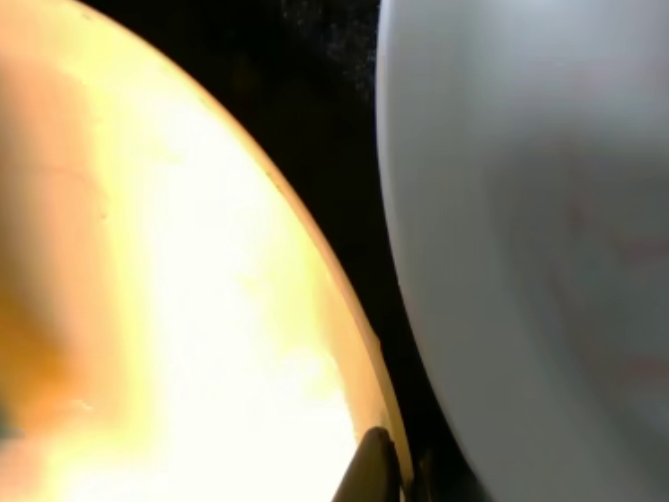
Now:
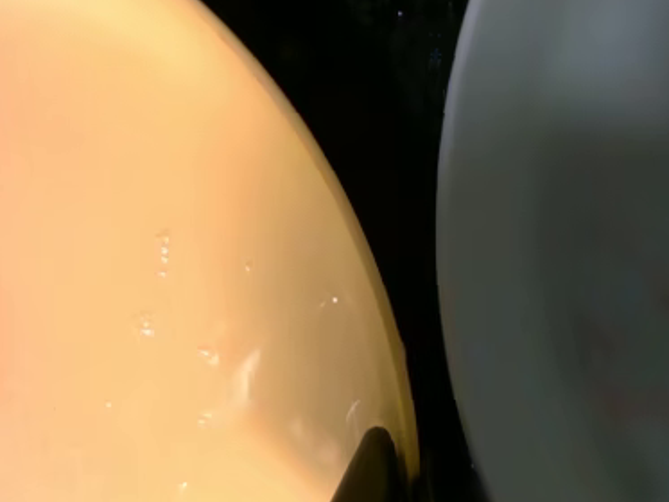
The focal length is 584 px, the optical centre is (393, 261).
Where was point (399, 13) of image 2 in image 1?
moved
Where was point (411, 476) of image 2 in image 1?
on the gripper
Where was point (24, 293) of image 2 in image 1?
[67, 284]
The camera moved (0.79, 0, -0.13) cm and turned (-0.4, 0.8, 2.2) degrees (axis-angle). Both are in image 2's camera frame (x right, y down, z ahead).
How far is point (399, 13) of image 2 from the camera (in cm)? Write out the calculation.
Match in image 1: it moved, so can't triangulate
Depth ≈ 9.5 cm
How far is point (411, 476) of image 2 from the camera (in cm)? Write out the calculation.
Match in image 1: it moves with the camera, so can't triangulate
Depth ≈ 8.8 cm
